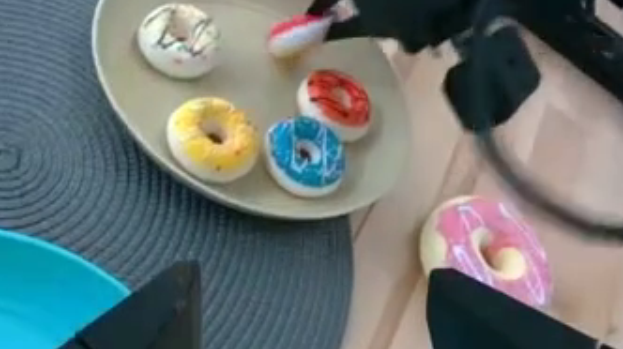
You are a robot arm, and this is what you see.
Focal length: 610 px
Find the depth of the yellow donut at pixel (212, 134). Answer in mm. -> It's 316 millimetres away.
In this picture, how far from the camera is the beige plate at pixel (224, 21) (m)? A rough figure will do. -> I'd estimate 0.39 metres.
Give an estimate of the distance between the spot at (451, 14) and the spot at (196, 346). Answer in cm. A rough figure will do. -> Just about 24 centimetres.
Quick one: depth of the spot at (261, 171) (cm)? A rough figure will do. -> The depth is 33 centimetres.
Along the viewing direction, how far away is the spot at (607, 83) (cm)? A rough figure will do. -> I'd say 59 centimetres.
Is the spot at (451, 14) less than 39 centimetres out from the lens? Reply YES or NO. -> YES
